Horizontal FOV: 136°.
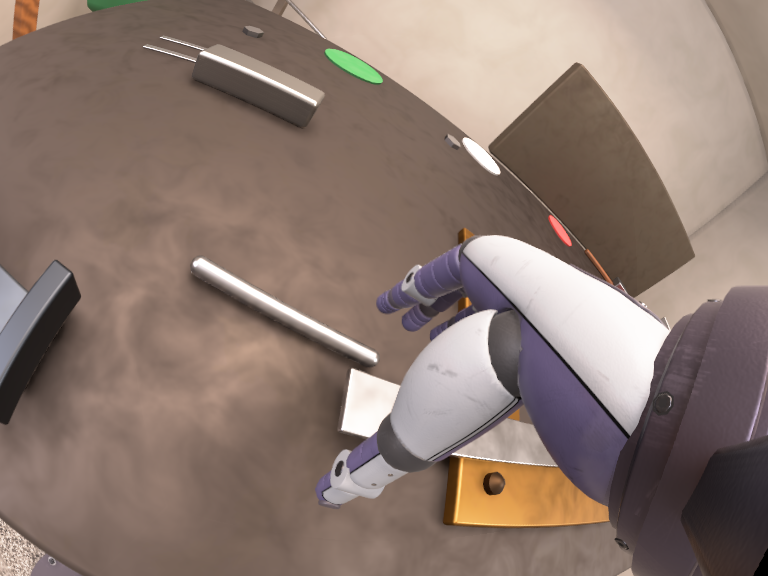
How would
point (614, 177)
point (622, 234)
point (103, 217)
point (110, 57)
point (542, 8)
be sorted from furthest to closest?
point (542, 8) > point (622, 234) > point (614, 177) > point (110, 57) > point (103, 217)

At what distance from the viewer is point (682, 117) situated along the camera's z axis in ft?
4.346

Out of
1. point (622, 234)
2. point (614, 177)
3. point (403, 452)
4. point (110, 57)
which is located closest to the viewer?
point (403, 452)

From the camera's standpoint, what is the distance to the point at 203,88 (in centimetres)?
34.6

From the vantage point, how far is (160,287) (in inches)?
8.10

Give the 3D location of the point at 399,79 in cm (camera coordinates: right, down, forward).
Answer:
(9.6, -128.8, 170.4)

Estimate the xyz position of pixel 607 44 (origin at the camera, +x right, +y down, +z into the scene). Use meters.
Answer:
(1.346, -1.466, 1.208)

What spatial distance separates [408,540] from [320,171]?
415 mm

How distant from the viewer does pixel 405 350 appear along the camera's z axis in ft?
1.044

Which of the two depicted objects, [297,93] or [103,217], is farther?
[297,93]

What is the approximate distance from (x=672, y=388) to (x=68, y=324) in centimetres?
28.8

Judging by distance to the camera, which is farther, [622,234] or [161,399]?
[622,234]

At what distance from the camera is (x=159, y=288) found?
8.07 inches

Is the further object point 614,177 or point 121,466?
point 614,177

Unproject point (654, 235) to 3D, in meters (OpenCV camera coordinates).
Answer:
(1.156, -0.224, 1.025)

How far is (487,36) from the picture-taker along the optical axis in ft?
4.596

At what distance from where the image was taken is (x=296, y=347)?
0.827 feet

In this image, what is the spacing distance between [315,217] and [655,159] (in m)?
2.565

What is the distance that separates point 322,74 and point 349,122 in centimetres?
19.4

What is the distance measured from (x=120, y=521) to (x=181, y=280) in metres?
0.183

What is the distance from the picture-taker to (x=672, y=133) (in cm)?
143.8

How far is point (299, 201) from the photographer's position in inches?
13.42

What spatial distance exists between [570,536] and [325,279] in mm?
479
